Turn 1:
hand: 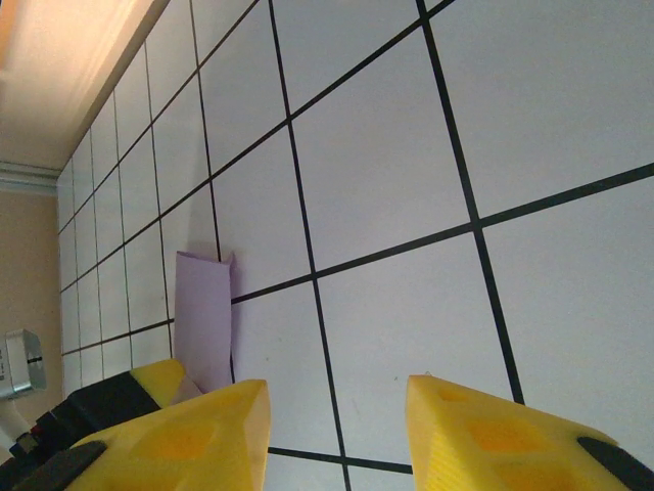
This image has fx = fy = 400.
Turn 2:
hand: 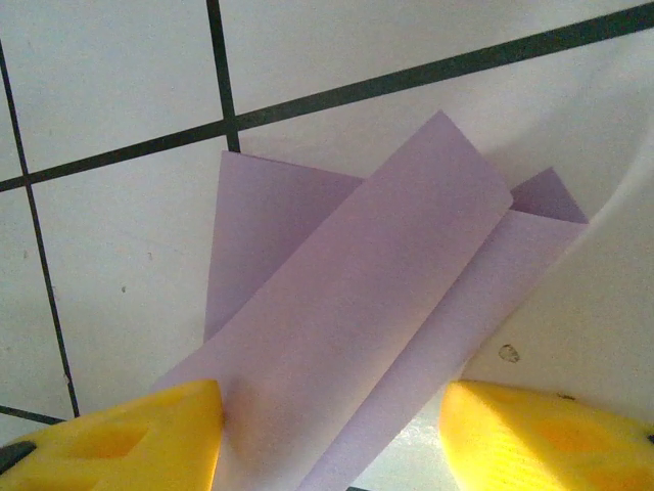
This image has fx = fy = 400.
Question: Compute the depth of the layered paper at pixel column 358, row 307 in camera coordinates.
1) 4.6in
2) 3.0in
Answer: 2) 3.0in

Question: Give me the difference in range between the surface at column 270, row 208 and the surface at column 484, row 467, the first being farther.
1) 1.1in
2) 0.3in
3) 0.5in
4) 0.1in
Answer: 1) 1.1in

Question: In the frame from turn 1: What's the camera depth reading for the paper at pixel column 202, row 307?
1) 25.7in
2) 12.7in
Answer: 2) 12.7in

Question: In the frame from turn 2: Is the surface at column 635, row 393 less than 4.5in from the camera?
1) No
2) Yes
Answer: 2) Yes

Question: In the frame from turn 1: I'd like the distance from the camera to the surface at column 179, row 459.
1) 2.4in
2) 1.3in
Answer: 1) 2.4in

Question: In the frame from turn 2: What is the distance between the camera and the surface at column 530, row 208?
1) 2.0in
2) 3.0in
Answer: 2) 3.0in

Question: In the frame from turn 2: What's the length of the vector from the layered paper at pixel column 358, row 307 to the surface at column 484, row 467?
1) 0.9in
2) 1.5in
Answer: 2) 1.5in

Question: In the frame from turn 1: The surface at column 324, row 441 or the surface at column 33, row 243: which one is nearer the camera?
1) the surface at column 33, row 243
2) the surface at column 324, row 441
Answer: 2) the surface at column 324, row 441

